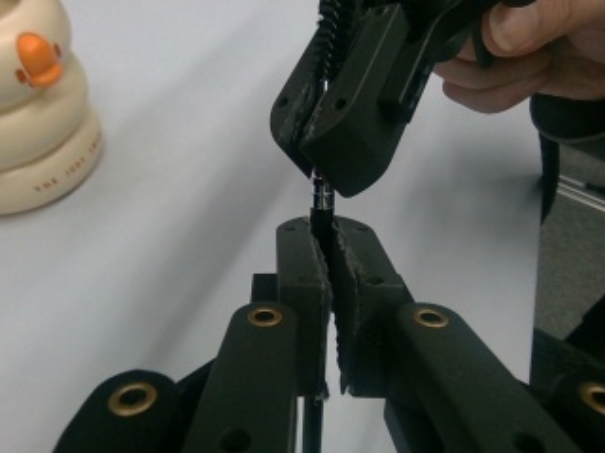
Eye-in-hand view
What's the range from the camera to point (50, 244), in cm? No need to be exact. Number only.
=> 22
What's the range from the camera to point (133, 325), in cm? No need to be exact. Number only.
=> 20
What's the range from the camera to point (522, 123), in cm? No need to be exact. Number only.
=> 34
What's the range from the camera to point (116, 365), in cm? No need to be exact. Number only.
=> 19
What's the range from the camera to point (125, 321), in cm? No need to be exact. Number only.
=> 20
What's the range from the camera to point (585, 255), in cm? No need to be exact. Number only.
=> 121
